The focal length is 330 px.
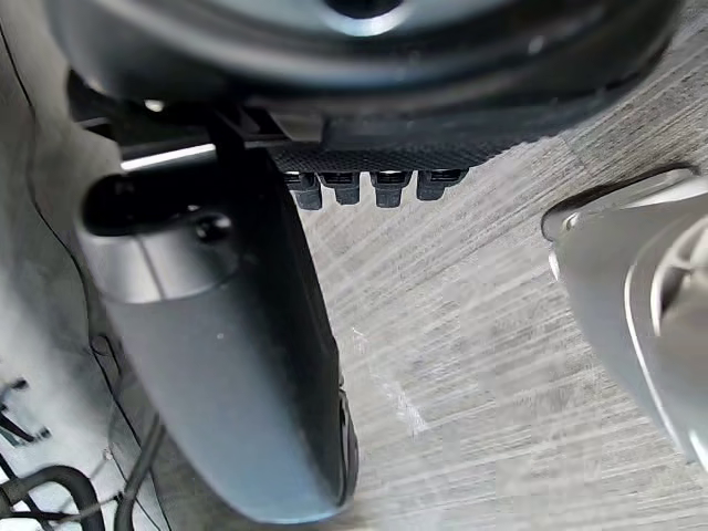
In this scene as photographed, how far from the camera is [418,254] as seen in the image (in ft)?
2.210

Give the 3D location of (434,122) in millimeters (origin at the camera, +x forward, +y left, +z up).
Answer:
(54, -12, 24)

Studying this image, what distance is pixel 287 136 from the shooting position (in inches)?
2.48

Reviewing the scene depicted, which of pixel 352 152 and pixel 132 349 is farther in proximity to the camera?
pixel 352 152

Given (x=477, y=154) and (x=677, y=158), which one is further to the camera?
(x=677, y=158)

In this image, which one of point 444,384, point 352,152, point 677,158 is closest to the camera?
point 352,152

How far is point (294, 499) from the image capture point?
0.070m

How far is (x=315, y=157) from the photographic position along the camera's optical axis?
0.267ft

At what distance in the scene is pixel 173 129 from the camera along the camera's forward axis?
0.051 meters

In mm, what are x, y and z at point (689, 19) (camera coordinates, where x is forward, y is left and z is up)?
(418, -431, 325)

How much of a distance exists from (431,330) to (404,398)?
0.657ft

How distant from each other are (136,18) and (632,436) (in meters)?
0.828

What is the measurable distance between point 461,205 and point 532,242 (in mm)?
135

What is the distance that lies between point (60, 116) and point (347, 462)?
1376 millimetres

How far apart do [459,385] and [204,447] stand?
28.89 inches

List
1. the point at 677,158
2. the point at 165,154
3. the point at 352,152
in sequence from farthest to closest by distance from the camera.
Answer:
the point at 677,158 > the point at 352,152 > the point at 165,154

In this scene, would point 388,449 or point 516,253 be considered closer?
point 516,253

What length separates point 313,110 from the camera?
5.1cm

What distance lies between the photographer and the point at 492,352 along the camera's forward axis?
665 millimetres

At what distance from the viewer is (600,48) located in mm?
47

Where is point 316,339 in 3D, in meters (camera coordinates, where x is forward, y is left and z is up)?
(0.067, 0.008, -0.014)

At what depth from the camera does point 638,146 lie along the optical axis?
48.2 cm

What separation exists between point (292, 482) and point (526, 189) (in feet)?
1.956
